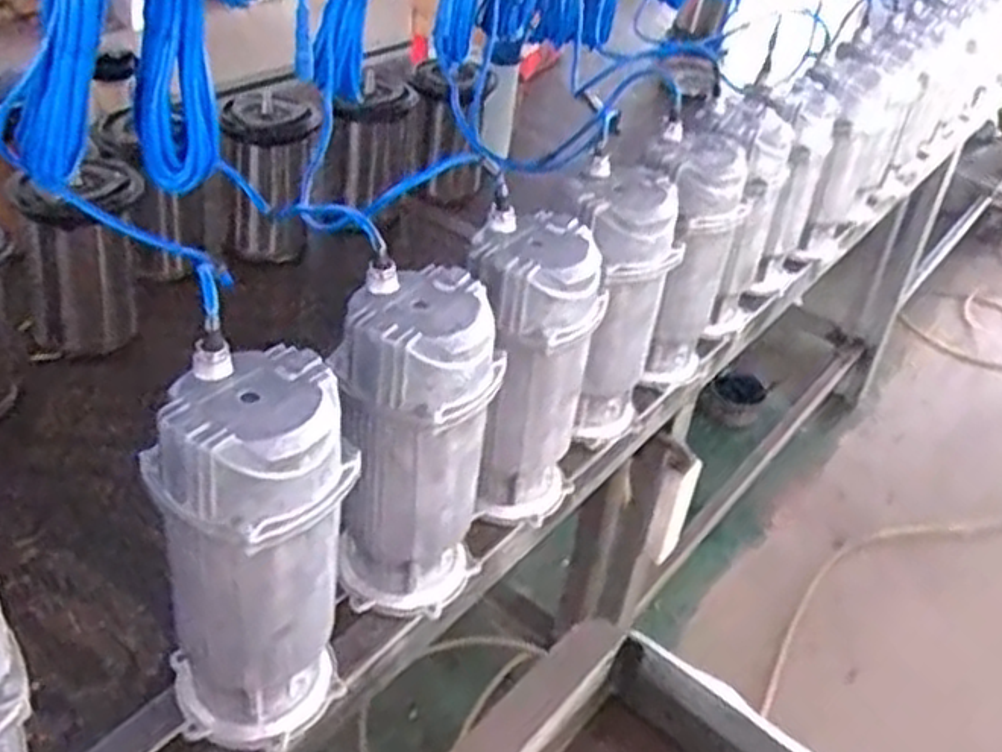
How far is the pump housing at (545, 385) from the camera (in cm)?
95.9
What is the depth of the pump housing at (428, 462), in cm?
85.5
